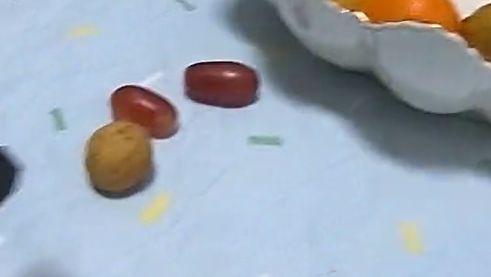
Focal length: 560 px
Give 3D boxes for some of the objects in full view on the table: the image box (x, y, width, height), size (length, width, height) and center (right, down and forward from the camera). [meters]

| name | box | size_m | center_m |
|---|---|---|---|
| brown longan fruit | [85, 121, 69, 75] | [0.023, 0.018, 0.019] | [-0.046, 0.009, 0.201] |

